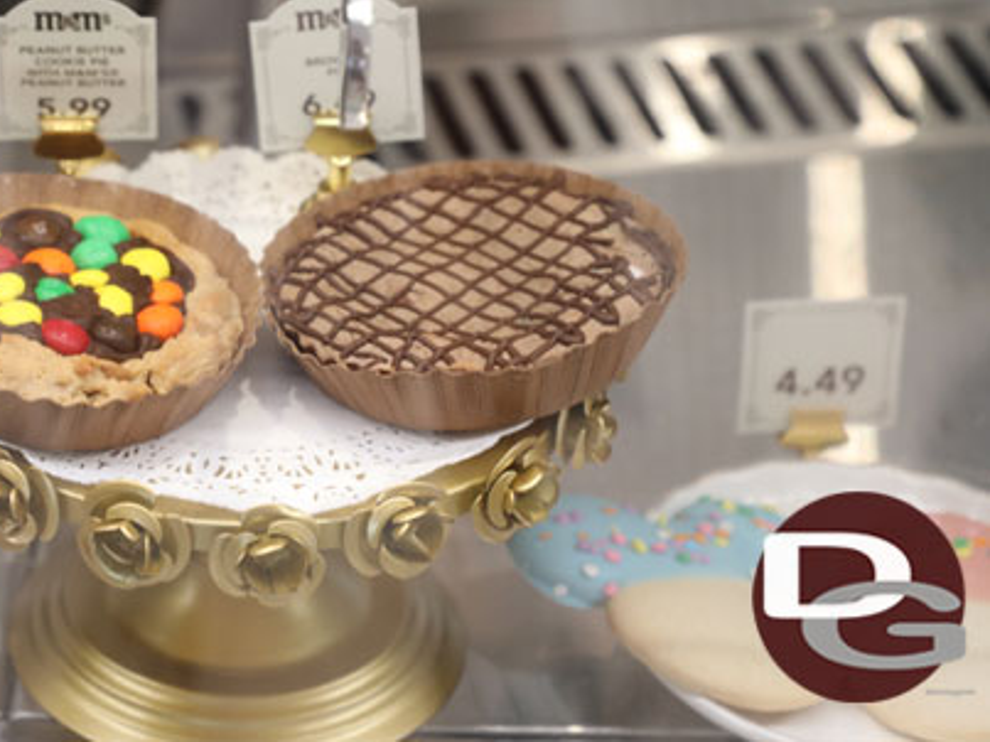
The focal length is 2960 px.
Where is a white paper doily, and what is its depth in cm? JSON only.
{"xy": [266, 389], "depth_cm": 72.6}
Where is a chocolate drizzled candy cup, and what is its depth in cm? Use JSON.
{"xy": [470, 291], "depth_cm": 73.2}
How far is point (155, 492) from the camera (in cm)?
68.8
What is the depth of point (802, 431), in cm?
79.2
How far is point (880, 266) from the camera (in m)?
0.84
